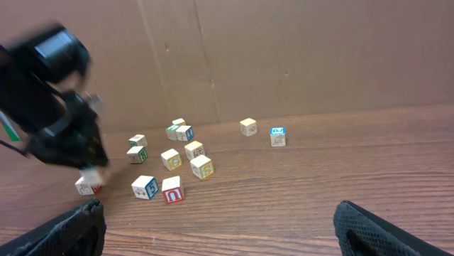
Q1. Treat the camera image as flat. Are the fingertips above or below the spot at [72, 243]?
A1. above

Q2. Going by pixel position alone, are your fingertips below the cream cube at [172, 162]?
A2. yes

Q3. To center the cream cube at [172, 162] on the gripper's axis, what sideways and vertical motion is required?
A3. 111 mm left and 193 mm down

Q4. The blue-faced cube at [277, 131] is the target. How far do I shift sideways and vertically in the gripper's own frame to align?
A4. 106 mm right and 137 mm down

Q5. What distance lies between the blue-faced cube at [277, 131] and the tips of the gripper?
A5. 404 mm

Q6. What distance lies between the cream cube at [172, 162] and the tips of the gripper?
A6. 399 mm

